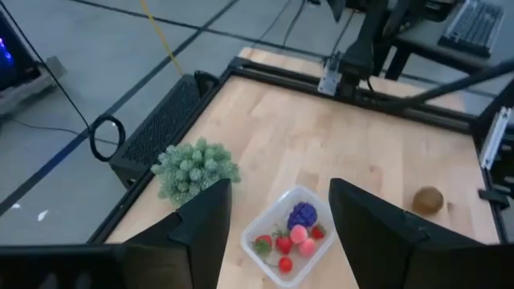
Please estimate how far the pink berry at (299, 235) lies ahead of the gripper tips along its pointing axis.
~29.6 cm

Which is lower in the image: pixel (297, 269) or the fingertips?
pixel (297, 269)

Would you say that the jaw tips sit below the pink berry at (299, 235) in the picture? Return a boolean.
false

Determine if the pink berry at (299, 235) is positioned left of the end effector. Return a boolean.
false

